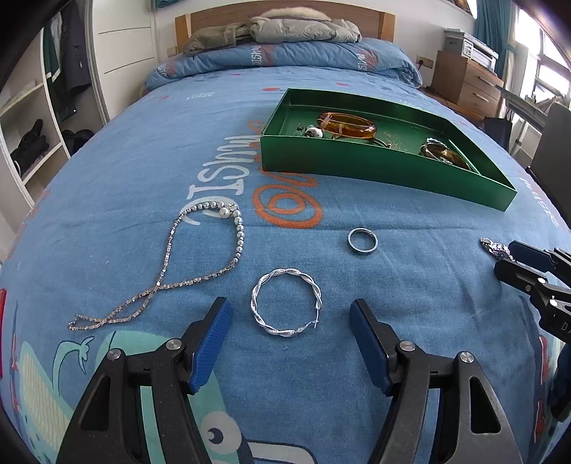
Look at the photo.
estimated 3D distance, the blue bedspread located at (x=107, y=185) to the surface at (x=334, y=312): 28.9 cm.
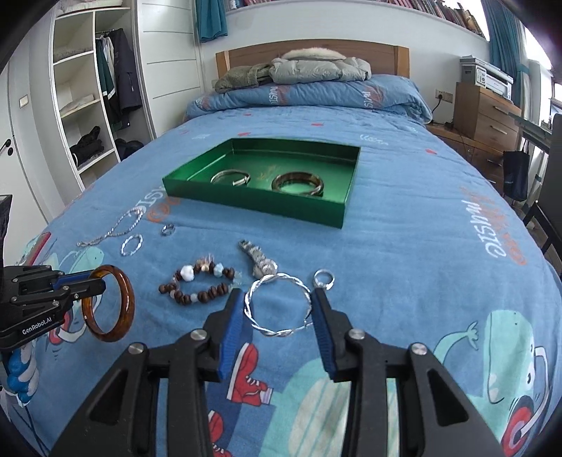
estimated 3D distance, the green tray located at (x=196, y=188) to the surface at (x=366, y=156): 35.2 cm.
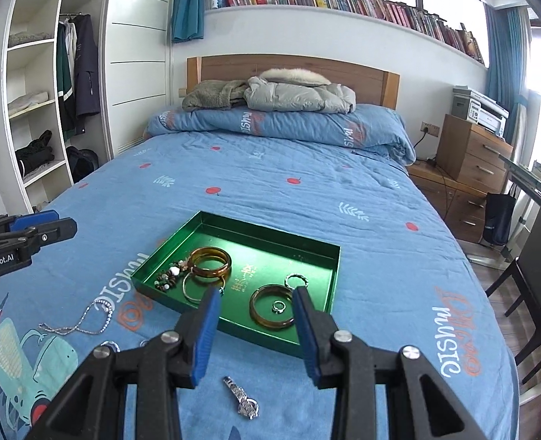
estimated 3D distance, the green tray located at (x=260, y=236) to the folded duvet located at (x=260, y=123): 88.4 cm.
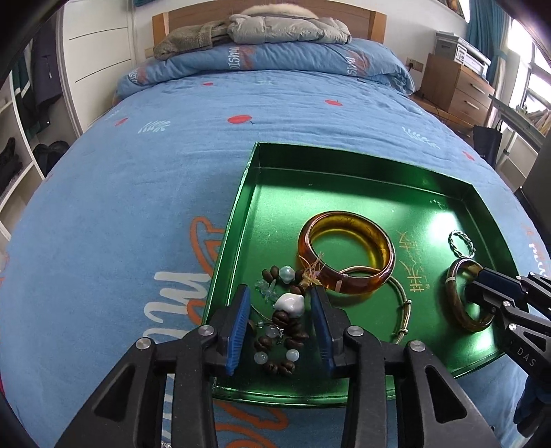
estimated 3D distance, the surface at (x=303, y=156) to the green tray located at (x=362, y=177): 7.2 cm.
